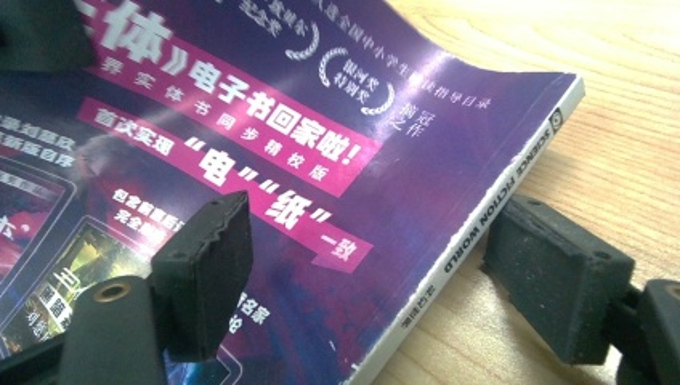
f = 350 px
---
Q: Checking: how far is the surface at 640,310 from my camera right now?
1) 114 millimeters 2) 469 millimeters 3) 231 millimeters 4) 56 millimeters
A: 4) 56 millimeters
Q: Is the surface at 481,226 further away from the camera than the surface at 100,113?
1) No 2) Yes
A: 1) No
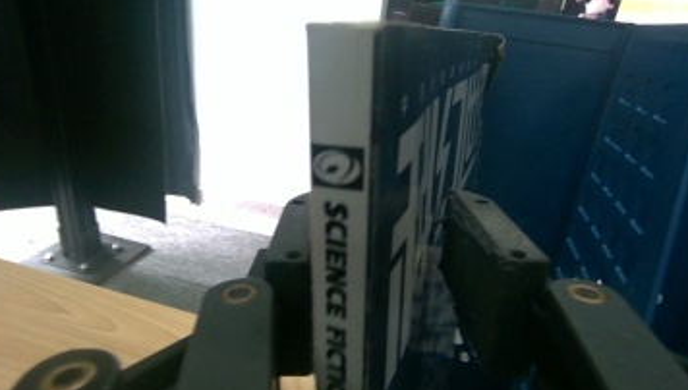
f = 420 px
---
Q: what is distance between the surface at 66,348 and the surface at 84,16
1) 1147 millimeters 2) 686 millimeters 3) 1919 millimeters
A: 1) 1147 millimeters
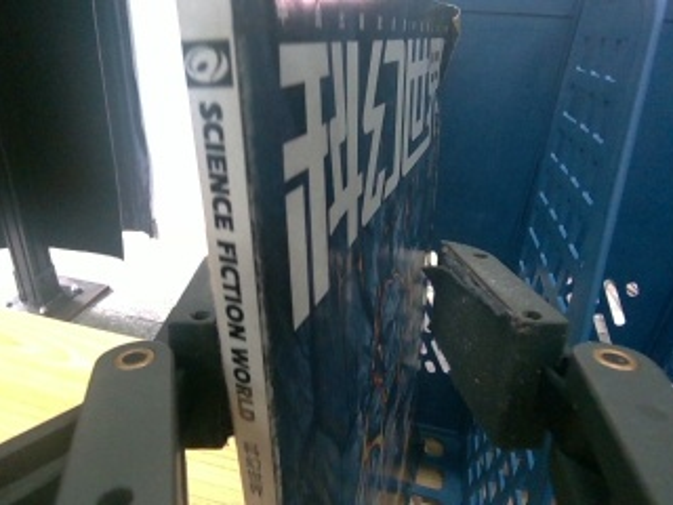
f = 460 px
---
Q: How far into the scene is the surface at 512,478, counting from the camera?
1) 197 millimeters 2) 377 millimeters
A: 1) 197 millimeters
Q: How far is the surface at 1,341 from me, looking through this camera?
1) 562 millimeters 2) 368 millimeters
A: 2) 368 millimeters
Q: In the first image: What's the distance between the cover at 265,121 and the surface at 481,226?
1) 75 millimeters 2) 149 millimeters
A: 1) 75 millimeters
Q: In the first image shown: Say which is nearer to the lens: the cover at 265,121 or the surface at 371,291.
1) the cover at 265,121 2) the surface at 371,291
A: 2) the surface at 371,291
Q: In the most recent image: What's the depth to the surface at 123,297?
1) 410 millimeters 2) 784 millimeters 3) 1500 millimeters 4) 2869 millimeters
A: 3) 1500 millimeters
